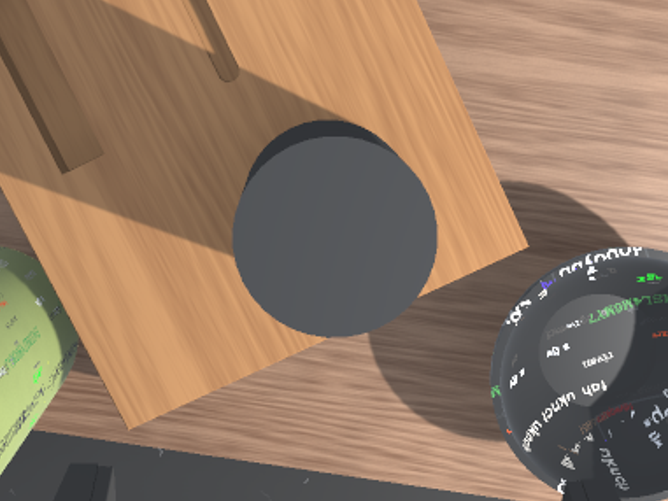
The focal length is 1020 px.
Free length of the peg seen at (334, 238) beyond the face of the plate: 61 millimetres
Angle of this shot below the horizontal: 78 degrees
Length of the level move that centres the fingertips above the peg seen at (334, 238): 8 millimetres
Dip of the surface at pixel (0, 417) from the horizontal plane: 90 degrees
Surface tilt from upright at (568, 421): 45 degrees
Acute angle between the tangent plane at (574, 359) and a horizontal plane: 0 degrees
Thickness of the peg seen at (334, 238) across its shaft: 54 millimetres
